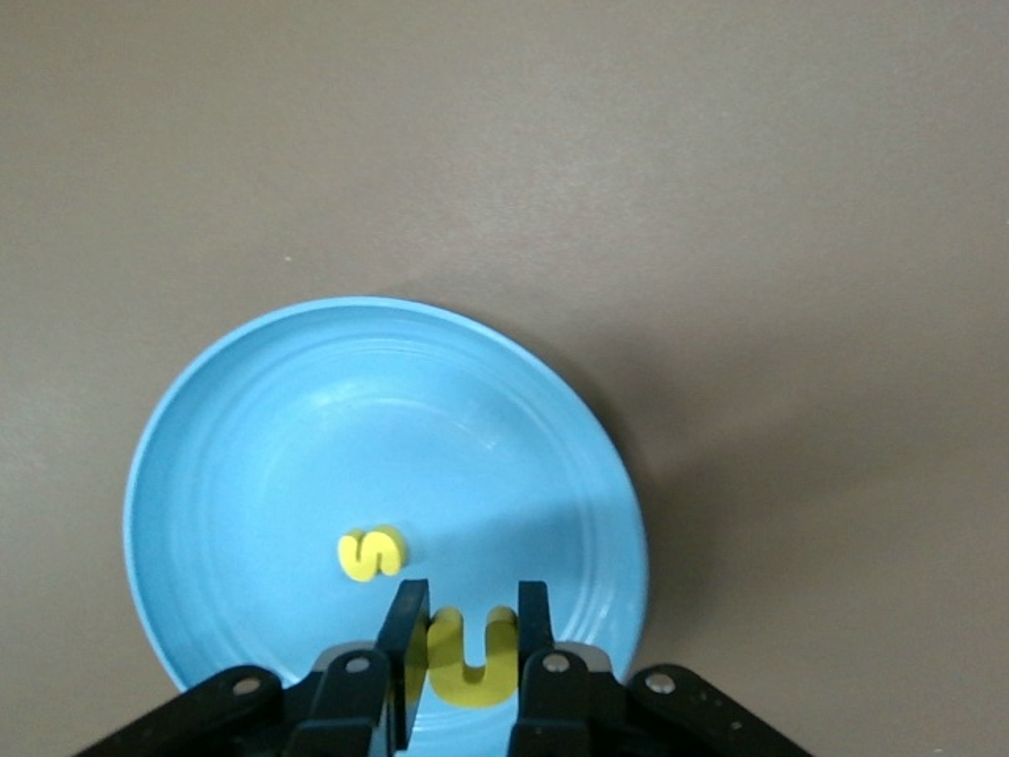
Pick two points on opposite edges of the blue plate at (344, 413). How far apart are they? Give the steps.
Physical size: about 18.6 cm
Opposite edges: (126, 496), (629, 482)
Size in the image = sqrt((629 - 126)^2 + (496 - 482)^2) = 503 px
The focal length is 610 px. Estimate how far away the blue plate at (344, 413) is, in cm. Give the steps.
Depth = focal length * physical size / size in the image = 610 * 18.6 / 503 = 22.6 cm
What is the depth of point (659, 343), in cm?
22.3
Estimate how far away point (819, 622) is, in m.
0.232
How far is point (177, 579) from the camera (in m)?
0.244
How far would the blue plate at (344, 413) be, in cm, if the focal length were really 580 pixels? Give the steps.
Depth = focal length * physical size / size in the image = 580 * 18.6 / 503 = 21.4 cm
